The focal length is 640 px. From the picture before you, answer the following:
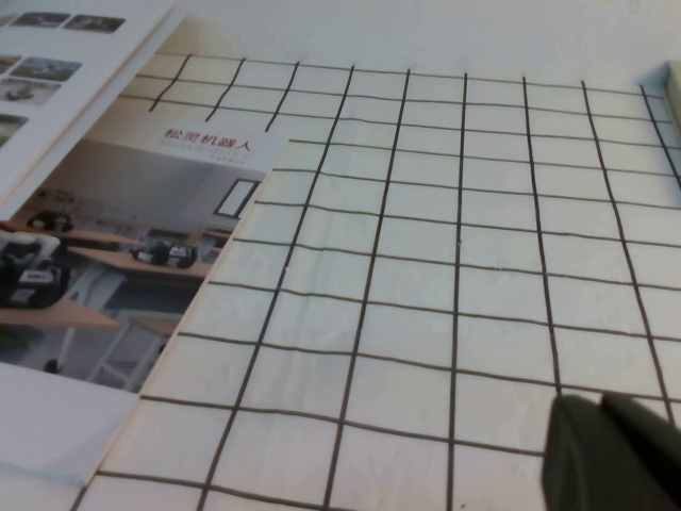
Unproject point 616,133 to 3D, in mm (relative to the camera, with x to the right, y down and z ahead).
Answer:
(209, -102, 489)

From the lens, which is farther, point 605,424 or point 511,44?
point 511,44

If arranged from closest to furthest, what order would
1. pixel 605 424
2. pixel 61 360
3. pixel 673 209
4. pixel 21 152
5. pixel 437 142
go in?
pixel 605 424, pixel 61 360, pixel 21 152, pixel 673 209, pixel 437 142

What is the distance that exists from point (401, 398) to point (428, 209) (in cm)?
15.4

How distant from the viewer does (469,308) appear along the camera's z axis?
347 millimetres

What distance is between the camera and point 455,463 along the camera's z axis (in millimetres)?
276

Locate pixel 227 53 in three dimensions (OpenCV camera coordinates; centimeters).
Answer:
(-10.0, -19.3, 58.0)

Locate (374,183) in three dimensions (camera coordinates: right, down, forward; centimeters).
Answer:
(2.4, -5.8, 43.5)

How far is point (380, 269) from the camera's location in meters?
0.369

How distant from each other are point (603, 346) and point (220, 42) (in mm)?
418

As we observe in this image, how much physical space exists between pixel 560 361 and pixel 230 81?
36.6cm

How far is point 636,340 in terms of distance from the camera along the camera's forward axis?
13.09 inches

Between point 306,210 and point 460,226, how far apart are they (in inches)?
3.82

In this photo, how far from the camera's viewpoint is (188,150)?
1.493 ft

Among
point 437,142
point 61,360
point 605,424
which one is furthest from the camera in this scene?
point 437,142

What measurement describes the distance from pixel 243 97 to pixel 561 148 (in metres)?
0.251

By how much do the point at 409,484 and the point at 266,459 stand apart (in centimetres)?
6.1

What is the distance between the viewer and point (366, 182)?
43.6cm

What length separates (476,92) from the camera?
534mm

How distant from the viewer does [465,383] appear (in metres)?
0.308

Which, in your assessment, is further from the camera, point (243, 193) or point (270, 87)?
point (270, 87)

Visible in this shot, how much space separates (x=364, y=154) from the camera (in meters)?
0.463

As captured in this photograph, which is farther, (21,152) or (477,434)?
(21,152)
